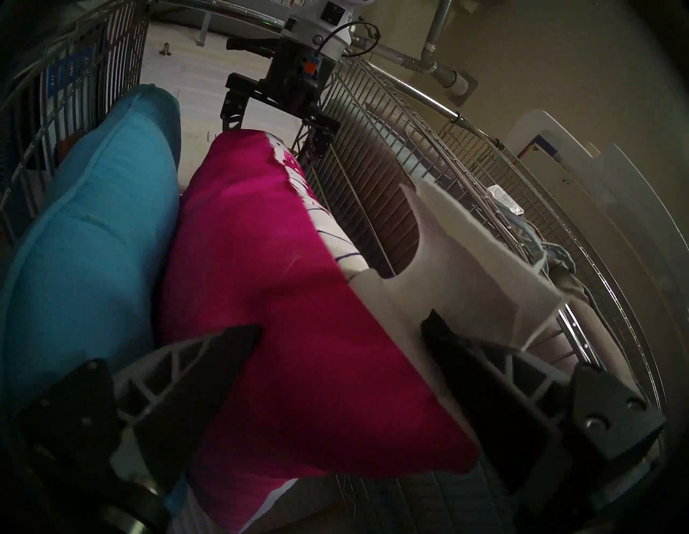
Input: Depth ordering question: the surface at x=250, y=87 in front of the surface at x=371, y=485 relative to the camera? Write 1 for yes and 0 for no.
Output: 1
Input: Distance from camera to the surface at x=128, y=168: does it exceed 0.3 metres? Write 1 for yes and 0 for no.
Output: 0
Input: What's the difference between how far the surface at x=255, y=58 is and how far the surface at x=225, y=91 is from the camera? Answer in a sentence.
Output: With the surface at x=225, y=91 set to zero depth, the surface at x=255, y=58 sits at 0.354 metres.
Input: Identify the one closer to the camera: the surface at x=461, y=68 or the surface at x=565, y=367. Answer in a sentence.
Output: From the camera's viewpoint, the closer of the surface at x=461, y=68 and the surface at x=565, y=367 is the surface at x=565, y=367.
